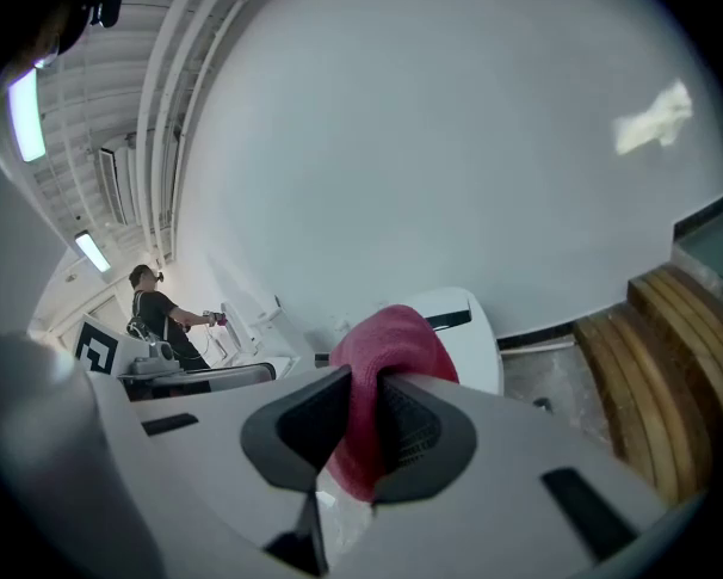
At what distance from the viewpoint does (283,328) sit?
1.057 metres

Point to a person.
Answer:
(159, 319)

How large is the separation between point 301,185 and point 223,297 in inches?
79.54

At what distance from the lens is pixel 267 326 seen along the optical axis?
3.418 feet

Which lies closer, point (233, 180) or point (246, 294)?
point (233, 180)

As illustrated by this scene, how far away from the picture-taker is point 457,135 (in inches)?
18.39

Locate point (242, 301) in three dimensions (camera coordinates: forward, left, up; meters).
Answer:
(1.765, 1.297, -0.140)

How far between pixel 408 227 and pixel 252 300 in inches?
64.36

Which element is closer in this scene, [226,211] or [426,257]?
[426,257]

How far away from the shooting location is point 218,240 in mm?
1461

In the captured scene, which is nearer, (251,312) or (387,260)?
(387,260)

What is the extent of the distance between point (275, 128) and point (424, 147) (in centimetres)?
80.8

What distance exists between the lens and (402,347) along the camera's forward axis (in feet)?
0.335

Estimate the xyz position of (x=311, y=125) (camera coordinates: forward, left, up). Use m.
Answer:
(0.648, 0.237, 0.768)

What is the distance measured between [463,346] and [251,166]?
144.5 cm

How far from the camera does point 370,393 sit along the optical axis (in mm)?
92

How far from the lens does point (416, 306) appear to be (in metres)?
0.671

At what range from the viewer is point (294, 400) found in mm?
64
